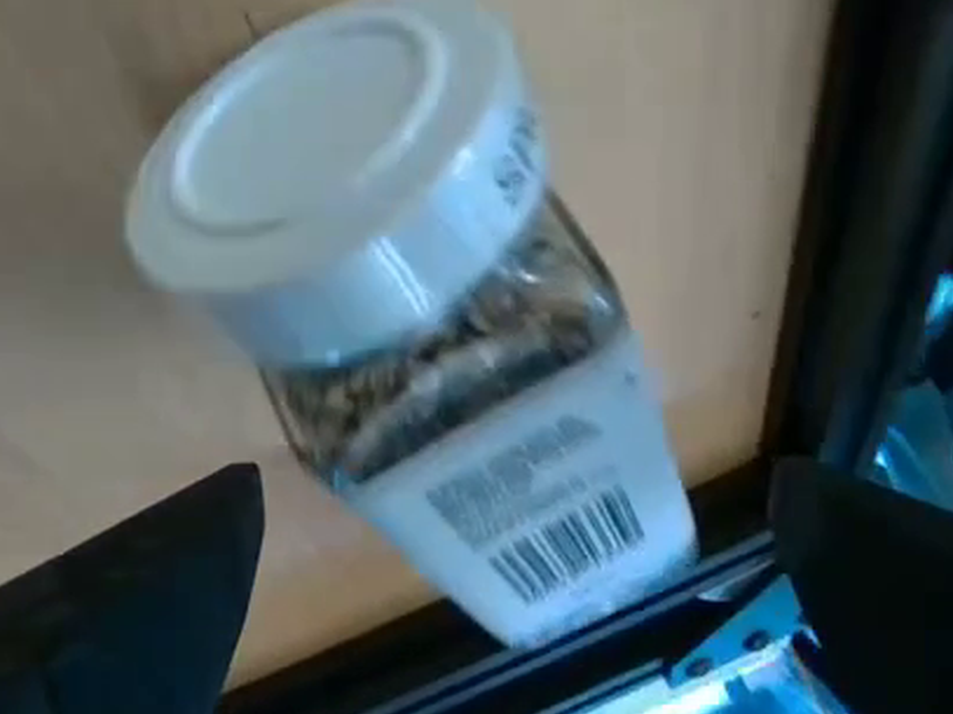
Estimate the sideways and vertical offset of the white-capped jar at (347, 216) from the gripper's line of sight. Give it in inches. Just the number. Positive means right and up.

-0.7, 1.8

